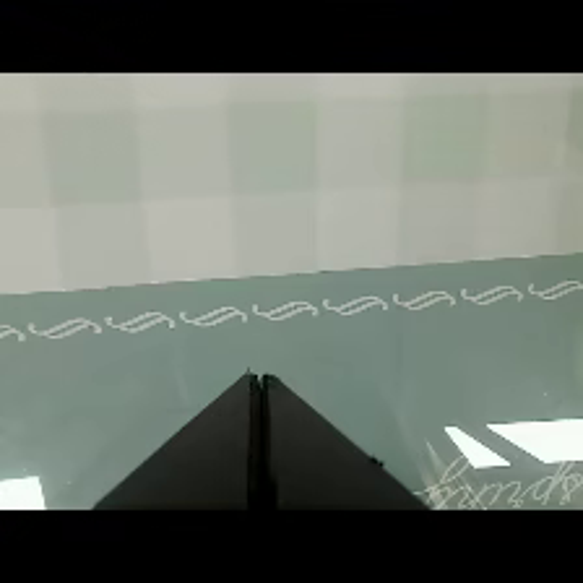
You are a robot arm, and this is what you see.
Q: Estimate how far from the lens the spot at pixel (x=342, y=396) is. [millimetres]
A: 323
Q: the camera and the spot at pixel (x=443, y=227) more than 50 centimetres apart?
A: nope
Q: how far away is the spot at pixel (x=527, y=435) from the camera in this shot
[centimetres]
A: 34.3
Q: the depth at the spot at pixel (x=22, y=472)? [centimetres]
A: 31.9
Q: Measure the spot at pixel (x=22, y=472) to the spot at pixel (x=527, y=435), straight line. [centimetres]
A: 26.9
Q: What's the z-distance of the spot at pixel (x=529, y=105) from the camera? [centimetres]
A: 28.3
